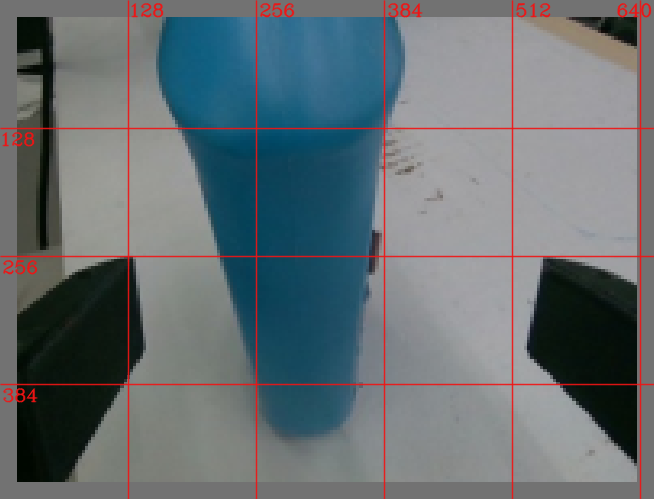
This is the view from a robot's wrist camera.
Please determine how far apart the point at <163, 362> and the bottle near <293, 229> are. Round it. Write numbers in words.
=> fifteen centimetres
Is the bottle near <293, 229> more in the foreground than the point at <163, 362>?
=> yep
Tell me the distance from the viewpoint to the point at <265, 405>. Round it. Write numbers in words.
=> seventeen centimetres
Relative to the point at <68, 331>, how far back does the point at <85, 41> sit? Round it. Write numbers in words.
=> forty-one centimetres
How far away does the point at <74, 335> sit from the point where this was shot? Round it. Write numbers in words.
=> seven centimetres
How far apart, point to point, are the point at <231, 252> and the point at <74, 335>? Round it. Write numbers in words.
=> four centimetres
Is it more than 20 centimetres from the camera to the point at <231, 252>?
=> nope
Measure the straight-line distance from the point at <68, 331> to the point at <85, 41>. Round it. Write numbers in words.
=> fifty-four centimetres
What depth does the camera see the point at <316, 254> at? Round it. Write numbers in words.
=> ten centimetres
